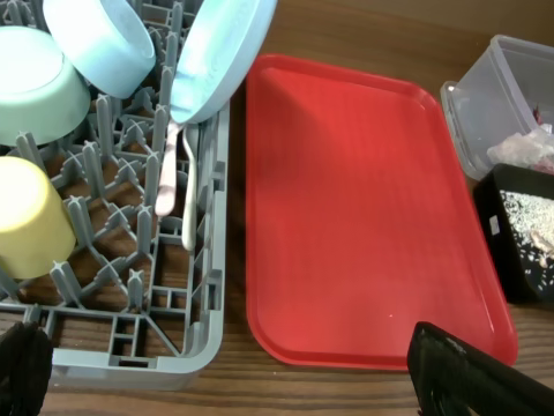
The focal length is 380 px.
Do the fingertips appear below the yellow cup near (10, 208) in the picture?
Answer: Yep
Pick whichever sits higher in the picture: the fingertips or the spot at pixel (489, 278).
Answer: The spot at pixel (489, 278)
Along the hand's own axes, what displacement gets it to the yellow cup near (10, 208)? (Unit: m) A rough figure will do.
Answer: Left: 0.14 m; down: 0.03 m; forward: 0.14 m
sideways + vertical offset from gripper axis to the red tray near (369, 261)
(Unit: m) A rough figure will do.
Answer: Right: 0.16 m; down: 0.16 m
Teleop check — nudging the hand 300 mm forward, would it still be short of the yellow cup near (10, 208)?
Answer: Nope
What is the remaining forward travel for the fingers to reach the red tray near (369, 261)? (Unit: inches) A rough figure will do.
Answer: 11 in
